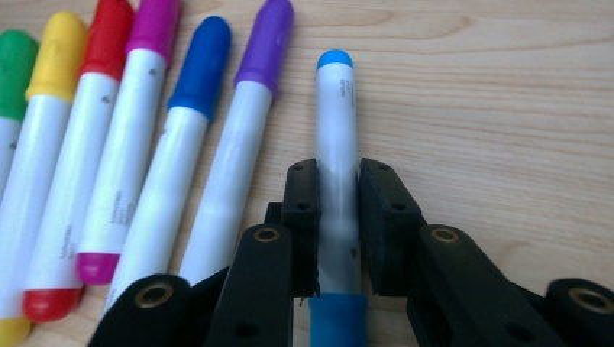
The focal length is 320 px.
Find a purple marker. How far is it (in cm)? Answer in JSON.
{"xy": [120, 177], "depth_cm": 11.1}
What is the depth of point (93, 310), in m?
0.11
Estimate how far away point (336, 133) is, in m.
0.10
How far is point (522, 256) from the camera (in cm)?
10.3
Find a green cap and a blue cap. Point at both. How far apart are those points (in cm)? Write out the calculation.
Green cap: pixel (18, 45), depth ≈ 13.6 cm
Blue cap: pixel (199, 83), depth ≈ 12.0 cm
Offset in the image plane ≈ 8.6 cm
Depth offset = 13.6 - 12.0 = 1.6 cm
Straight-line distance = sqrt(offset in the image plane^2 + depth offset^2) = sqrt(8.6^2 + 1.6^2) = 8.7 cm
